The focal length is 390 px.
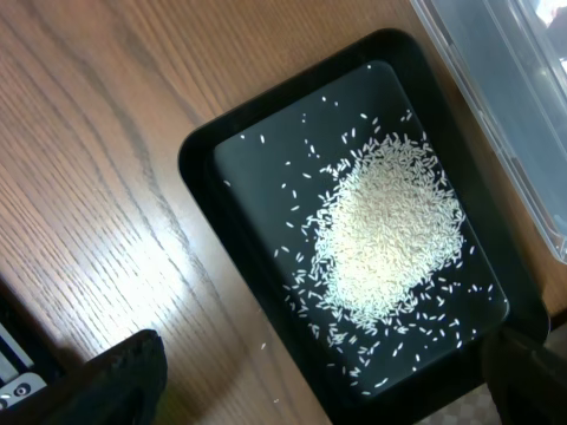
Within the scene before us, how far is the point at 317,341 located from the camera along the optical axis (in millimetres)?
318

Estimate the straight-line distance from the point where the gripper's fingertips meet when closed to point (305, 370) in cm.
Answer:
24.1

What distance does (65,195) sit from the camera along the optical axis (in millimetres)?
310

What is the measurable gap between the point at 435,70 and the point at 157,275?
0.274m

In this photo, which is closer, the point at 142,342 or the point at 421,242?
the point at 142,342

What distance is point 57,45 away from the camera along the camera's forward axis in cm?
29.7

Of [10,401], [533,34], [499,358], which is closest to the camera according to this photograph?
[499,358]

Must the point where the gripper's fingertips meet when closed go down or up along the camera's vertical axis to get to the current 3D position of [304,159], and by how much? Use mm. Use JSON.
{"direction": "up", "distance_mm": 75}

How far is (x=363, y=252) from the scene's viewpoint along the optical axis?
1.013ft

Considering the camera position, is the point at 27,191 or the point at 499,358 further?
the point at 27,191

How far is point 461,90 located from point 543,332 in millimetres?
203

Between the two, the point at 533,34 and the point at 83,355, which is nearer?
the point at 533,34

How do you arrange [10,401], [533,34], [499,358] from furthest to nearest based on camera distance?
1. [10,401]
2. [533,34]
3. [499,358]

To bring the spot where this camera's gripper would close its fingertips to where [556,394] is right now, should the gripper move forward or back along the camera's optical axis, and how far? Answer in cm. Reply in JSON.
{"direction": "back", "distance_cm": 3.4}

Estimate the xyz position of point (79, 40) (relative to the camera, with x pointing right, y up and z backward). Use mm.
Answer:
(-149, 126, -296)

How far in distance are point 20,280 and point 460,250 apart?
0.353 m

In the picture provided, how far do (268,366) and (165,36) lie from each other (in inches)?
10.76

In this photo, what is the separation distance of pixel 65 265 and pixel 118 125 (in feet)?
0.384

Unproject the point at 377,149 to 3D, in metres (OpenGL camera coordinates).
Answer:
(0.075, 0.050, -0.300)

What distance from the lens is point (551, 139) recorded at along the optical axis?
0.240m

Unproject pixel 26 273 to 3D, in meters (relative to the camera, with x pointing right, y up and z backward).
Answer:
(-0.199, -0.047, -0.317)

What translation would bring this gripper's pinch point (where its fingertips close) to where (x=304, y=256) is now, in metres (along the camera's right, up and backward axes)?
(0.009, -0.002, -0.215)

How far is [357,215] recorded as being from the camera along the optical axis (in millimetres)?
305

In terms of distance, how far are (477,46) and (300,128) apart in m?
0.141

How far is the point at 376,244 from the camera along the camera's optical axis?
308 mm

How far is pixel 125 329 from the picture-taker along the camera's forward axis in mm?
322

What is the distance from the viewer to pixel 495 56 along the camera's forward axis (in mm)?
245
